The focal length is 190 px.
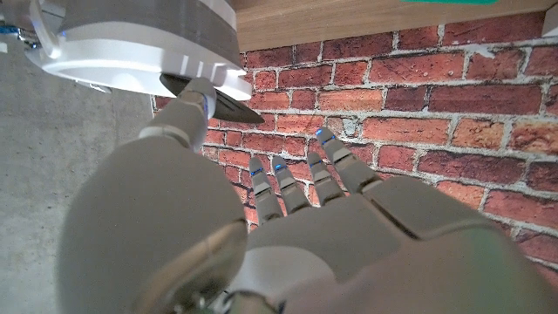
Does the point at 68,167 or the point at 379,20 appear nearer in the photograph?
the point at 379,20

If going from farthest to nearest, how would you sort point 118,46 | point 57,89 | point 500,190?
point 57,89 > point 500,190 > point 118,46

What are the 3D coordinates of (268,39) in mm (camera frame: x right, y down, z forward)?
(-18, -355, 608)

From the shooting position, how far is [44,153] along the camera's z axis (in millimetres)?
718

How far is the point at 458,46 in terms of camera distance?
1.493ft

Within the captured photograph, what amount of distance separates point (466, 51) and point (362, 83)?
0.733 feet

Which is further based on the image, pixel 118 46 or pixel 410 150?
pixel 410 150

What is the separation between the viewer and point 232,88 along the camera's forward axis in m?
0.272

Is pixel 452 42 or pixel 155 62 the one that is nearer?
pixel 155 62

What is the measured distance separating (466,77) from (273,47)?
0.533m

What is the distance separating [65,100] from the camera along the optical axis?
743mm

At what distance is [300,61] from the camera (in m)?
0.636

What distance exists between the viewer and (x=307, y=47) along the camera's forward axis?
0.619m

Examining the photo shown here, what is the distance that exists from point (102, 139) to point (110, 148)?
0.050m

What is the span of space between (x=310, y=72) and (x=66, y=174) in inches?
40.03

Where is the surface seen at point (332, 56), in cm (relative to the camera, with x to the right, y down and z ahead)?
(17.5, -29.5, 58.4)

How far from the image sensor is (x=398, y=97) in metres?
0.522

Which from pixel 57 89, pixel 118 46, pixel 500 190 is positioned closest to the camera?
pixel 118 46

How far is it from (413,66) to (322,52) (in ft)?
0.818

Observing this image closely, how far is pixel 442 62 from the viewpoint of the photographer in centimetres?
47.1

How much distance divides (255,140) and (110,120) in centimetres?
69.4

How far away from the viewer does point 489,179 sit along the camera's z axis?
0.464 meters

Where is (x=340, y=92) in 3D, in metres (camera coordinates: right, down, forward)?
(0.198, -0.196, 0.583)
